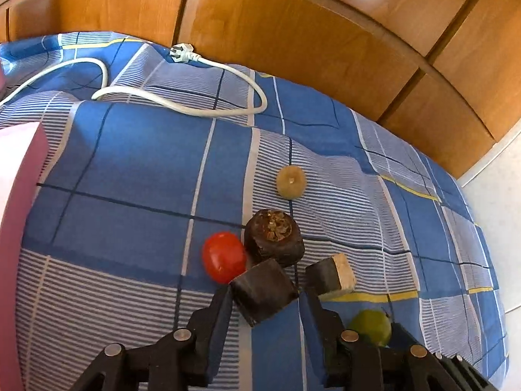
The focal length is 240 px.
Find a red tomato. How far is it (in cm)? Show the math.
Position in the image: (224, 259)
Opposite edges: (205, 268), (242, 244)
Size in pixels = √((242 - 205)² + (268 - 244)²) = 44 px
Physical size ≈ 2.6 cm
Distance from the camera = focal length × physical size / size in pixels = 240 × 2.6 / 44 = 14.2 cm
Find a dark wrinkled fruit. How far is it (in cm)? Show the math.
Position in the image: (271, 233)
Opposite edges: (245, 232), (303, 242)
Size in pixels = √((303 - 245)² + (242 - 232)²) = 59 px
Physical size ≈ 4.0 cm
Distance from the camera = focal length × physical size / size in pixels = 240 × 4.0 / 59 = 16.3 cm
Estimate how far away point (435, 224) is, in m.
0.277
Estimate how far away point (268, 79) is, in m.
0.289
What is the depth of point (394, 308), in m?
0.176
